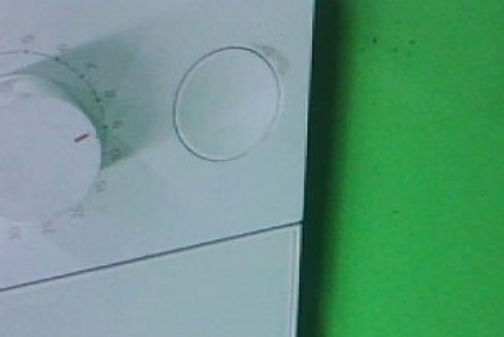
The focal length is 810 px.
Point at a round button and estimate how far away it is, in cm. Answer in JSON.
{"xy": [228, 101], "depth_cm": 24.2}
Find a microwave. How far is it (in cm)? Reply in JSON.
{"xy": [0, 122], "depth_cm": 20.3}
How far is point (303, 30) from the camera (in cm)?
24.1
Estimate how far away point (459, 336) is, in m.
0.226
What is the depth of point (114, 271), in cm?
25.6
